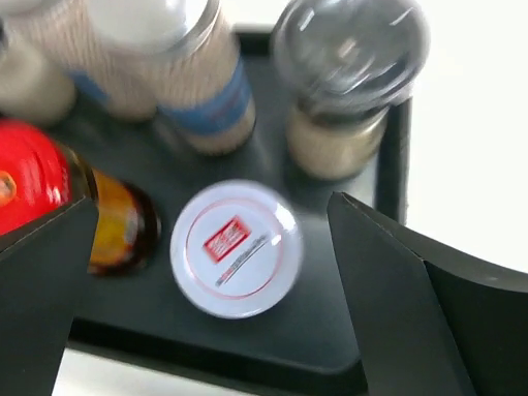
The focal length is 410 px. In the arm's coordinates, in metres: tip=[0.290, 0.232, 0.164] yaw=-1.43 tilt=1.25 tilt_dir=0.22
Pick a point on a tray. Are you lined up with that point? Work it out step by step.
Tray: pixel (298, 348)
Going straight down, the gripper lands at: (236, 227)
Offset right in the image: about 0.020 m
Offset up in the image: about -0.060 m
Image right, in the arm's axes = (cos(yaw), sin(yaw)) = (cos(-1.43), sin(-1.43)) = (0.140, -0.990)
Image up, in the arm's axes = (-sin(yaw), cos(yaw)) = (0.990, 0.140)
Move = offset right * image right + offset up * image up = 0.020 * (0.140, -0.990) + (-0.060) * (0.990, 0.140) = (-0.057, -0.028) m
Goal = tip + move = (0.290, 0.232) + (-0.057, -0.028) = (0.233, 0.204) m
Length of the move = sqrt((-0.057)^2 + (-0.028)^2) = 0.064 m
Lined up (within 0.02 m)? 0.064 >= 0.02, so no
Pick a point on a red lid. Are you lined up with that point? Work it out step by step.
Red lid: pixel (6, 178)
Going straight down, the gripper lands at: (236, 227)
Offset right in the image: about -0.089 m
Offset up in the image: about 0.017 m
Image right, in the arm's axes = (cos(yaw), sin(yaw)) = (cos(-1.43), sin(-1.43)) = (0.140, -0.990)
Image up, in the arm's axes = (-sin(yaw), cos(yaw)) = (0.990, 0.140)
Move = offset right * image right + offset up * image up = -0.089 * (0.140, -0.990) + 0.017 * (0.990, 0.140) = (0.004, 0.090) m
Goal = tip + move = (0.290, 0.232) + (0.004, 0.090) = (0.294, 0.322) m
Length of the move = sqrt(0.004^2 + 0.090^2) = 0.090 m
Lined up (within 0.02 m)? 0.090 >= 0.02, so no
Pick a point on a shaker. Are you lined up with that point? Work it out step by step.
Shaker: pixel (350, 43)
Going straight down, the gripper lands at: (236, 227)
Offset right in the image: about 0.058 m
Offset up in the image: about 0.066 m
Image right, in the arm's axes = (cos(yaw), sin(yaw)) = (cos(-1.43), sin(-1.43)) = (0.140, -0.990)
Image up, in the arm's axes = (-sin(yaw), cos(yaw)) = (0.990, 0.140)
Move = offset right * image right + offset up * image up = 0.058 * (0.140, -0.990) + 0.066 * (0.990, 0.140) = (0.073, -0.048) m
Goal = tip + move = (0.290, 0.232) + (0.073, -0.048) = (0.363, 0.184) m
Length of the move = sqrt(0.073^2 + (-0.048)^2) = 0.087 m
Lined up (within 0.02 m)? 0.087 >= 0.02, so no
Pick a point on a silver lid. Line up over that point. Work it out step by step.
Silver lid: pixel (146, 2)
Going straight down, the gripper lands at: (236, 227)
Offset right in the image: about -0.024 m
Offset up in the image: about 0.085 m
Image right, in the arm's axes = (cos(yaw), sin(yaw)) = (cos(-1.43), sin(-1.43)) = (0.140, -0.990)
Image up, in the arm's axes = (-sin(yaw), cos(yaw)) = (0.990, 0.140)
Move = offset right * image right + offset up * image up = -0.024 * (0.140, -0.990) + 0.085 * (0.990, 0.140) = (0.081, 0.036) m
Goal = tip + move = (0.290, 0.232) + (0.081, 0.036) = (0.371, 0.268) m
Length of the move = sqrt(0.081^2 + 0.036^2) = 0.089 m
Lined up before the move (within 0.02 m)? 0.089 >= 0.02, so no
